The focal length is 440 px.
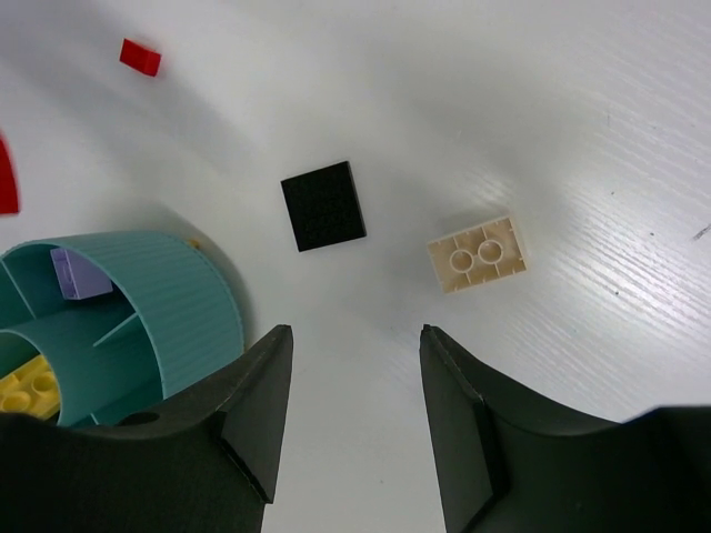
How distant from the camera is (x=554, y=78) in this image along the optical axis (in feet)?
0.732

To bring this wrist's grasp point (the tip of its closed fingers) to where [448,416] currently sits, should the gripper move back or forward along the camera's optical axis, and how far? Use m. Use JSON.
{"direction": "back", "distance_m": 0.046}

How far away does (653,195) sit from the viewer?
21.9 centimetres

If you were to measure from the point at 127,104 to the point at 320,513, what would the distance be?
0.334m

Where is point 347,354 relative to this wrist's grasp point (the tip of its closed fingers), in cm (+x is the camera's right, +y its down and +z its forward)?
(-0.8, 3.4, 14.5)

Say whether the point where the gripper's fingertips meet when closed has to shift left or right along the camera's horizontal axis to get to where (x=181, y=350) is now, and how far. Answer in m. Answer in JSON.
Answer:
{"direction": "left", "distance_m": 0.096}

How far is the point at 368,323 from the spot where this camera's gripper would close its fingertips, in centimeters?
13.6

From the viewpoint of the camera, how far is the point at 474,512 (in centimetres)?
8.0

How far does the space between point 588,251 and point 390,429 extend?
167mm

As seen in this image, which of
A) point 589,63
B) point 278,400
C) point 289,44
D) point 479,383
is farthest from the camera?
point 289,44

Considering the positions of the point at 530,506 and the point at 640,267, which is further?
the point at 640,267

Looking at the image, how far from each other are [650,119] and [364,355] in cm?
20.7

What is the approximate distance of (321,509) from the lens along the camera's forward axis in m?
0.326

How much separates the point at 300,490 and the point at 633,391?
238 mm

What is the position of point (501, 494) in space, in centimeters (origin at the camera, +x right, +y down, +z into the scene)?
(2.1, 3.5, 6.7)

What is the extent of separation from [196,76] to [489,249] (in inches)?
8.80

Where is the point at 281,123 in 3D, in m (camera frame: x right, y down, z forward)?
(-0.052, -0.094, 0.278)

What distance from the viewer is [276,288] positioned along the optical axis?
30.2 cm

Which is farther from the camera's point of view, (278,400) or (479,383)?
(278,400)

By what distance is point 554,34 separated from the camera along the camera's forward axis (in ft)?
0.721

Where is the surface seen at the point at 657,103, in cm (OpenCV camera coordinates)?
(14.3, -8.2, 21.1)

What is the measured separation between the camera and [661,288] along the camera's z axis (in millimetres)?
225

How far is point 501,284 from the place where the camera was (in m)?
0.252

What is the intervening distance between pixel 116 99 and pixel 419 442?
32.5cm

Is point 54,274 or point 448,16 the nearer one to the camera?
point 448,16

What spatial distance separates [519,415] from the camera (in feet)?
0.240

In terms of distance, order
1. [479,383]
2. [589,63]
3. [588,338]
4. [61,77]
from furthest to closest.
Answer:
[61,77], [588,338], [589,63], [479,383]
